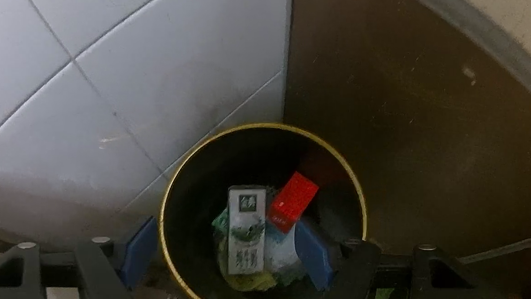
Relative to the red box seen at (291, 195), how far left/right, up/down and forward/back is the white-and-green carton seen at (246, 229), using the camera's directions? A rough figure will do.
Left: 6 centimeters / down: 5 centimeters / forward: 3 centimeters
is the red box seen at (291, 195) more than 1.8 centimeters across
Yes
